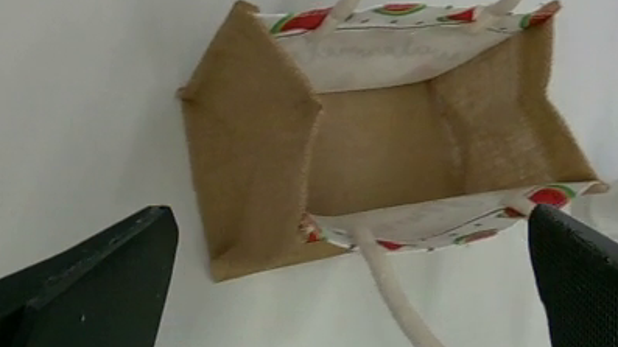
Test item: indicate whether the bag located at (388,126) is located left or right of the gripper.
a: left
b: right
b
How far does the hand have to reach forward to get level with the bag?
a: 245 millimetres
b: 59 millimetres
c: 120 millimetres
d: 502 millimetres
a
